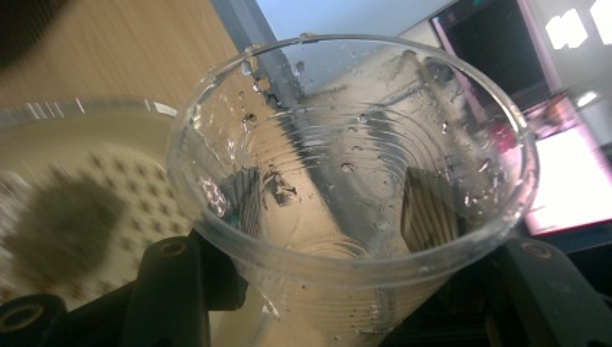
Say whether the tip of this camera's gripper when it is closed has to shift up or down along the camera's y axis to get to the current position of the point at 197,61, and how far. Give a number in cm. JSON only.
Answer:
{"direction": "up", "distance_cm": 15.1}

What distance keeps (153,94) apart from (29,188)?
0.22m

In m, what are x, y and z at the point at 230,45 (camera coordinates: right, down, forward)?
(-0.111, -0.191, 0.464)

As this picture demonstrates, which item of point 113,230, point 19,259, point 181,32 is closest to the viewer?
point 19,259

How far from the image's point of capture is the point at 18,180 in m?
0.13

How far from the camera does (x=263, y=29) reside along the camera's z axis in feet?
5.96

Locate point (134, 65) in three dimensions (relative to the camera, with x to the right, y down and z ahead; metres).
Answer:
(-0.176, -0.112, 0.322)

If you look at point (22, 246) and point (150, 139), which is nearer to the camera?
point (22, 246)

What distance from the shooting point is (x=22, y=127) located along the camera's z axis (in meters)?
0.12

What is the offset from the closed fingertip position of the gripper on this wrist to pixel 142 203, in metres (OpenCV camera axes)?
(-0.095, 0.007, 0.053)

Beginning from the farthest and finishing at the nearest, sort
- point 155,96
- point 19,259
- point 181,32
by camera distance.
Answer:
point 181,32
point 155,96
point 19,259

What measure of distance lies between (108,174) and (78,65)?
0.19 metres

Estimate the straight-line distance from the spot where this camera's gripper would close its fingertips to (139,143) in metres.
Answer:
0.12

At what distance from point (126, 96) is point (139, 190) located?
7.21 inches

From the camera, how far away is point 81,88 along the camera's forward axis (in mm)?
272

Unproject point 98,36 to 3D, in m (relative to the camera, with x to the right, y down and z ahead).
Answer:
(-0.200, -0.133, 0.301)

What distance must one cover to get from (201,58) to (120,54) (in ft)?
0.35

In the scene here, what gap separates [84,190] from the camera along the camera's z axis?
0.14m

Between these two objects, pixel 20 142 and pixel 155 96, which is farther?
pixel 155 96

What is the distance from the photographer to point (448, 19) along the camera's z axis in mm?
1505

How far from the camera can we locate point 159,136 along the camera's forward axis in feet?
0.57

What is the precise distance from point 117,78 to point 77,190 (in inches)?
8.01

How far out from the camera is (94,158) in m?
0.15

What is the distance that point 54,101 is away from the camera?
251mm

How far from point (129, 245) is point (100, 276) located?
0.061ft

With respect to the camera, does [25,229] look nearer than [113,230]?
Yes
